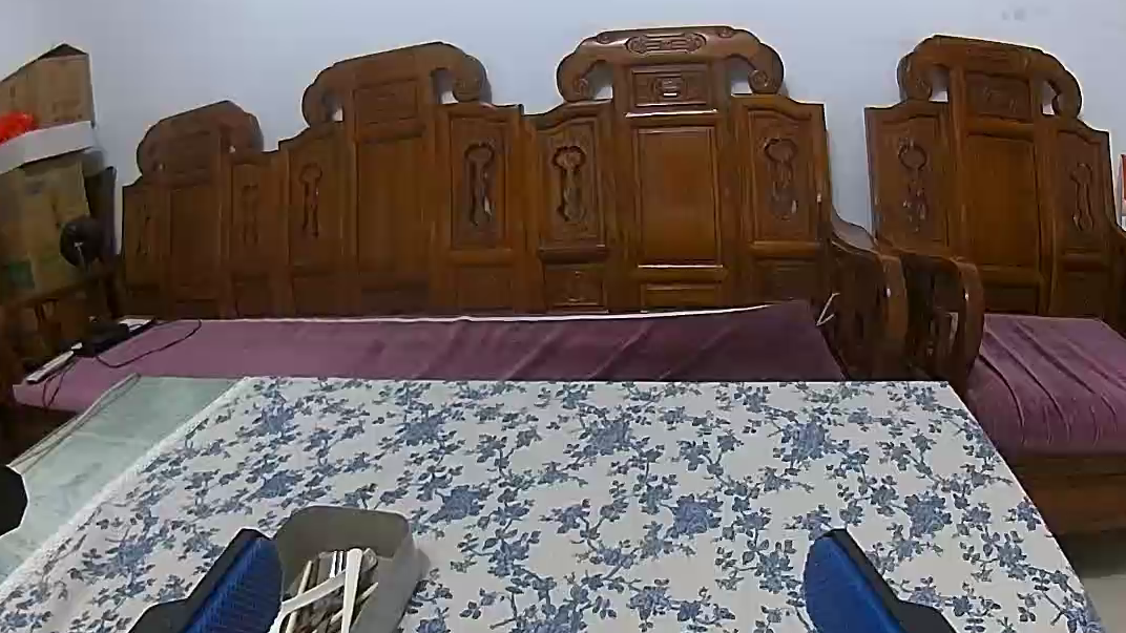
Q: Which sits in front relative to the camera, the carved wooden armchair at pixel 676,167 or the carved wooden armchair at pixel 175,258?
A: the carved wooden armchair at pixel 676,167
